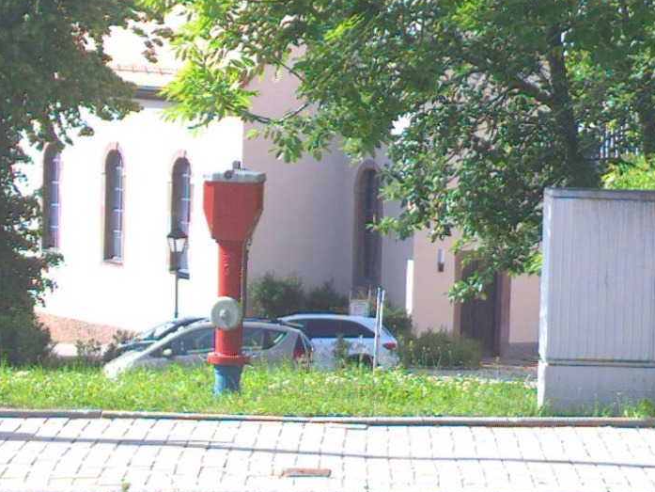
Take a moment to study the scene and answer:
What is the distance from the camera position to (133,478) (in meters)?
13.9

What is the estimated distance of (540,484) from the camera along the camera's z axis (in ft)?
44.9

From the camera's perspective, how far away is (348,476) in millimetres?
13935

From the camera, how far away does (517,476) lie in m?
14.0

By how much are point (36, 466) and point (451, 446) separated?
2.09 metres

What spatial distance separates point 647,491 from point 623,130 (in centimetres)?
1453

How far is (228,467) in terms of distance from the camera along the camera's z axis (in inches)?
555

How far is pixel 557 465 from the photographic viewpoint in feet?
46.8

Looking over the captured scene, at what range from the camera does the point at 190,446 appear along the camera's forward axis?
48.6 ft

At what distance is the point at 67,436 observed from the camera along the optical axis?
15.1m

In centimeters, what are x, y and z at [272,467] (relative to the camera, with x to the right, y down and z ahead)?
(-24, 96, 1414)

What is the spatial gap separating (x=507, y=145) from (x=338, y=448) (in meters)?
13.6

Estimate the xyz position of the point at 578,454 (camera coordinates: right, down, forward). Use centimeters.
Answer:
(115, 95, 1468)

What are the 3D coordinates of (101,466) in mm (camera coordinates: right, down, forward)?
(-988, 954, 14120)

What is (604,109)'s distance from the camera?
27.1 metres
